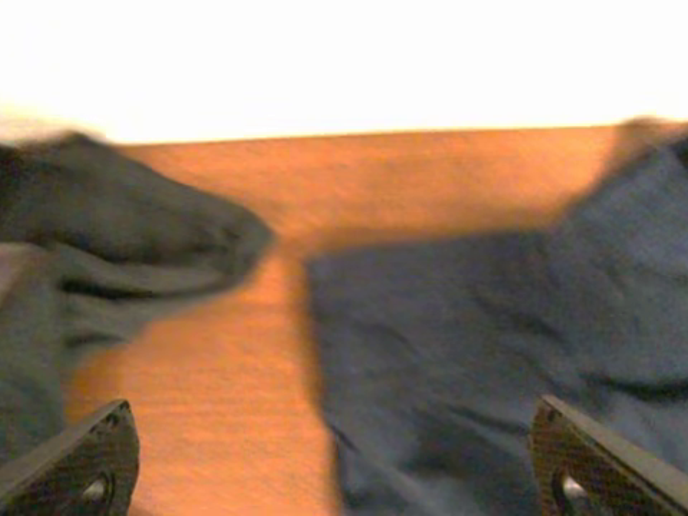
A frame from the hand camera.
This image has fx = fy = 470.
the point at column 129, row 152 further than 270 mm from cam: Yes
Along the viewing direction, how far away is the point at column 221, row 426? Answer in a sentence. It's about 343 mm away.
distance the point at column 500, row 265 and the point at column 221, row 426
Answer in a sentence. My estimate is 253 mm.
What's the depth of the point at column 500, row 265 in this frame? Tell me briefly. About 384 mm from the camera.
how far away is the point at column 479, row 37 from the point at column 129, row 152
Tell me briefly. 300 mm
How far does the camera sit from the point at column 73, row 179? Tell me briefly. 340 mm from the camera.
